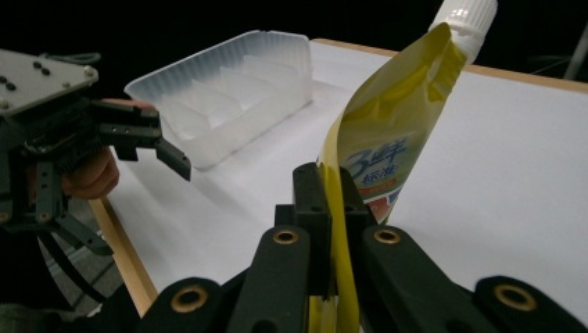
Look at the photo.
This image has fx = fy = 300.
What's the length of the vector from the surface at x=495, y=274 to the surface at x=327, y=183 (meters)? 0.21
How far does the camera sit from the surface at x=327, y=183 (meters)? 0.09
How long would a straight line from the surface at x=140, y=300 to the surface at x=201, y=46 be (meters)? 1.22
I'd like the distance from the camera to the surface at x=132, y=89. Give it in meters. 0.40
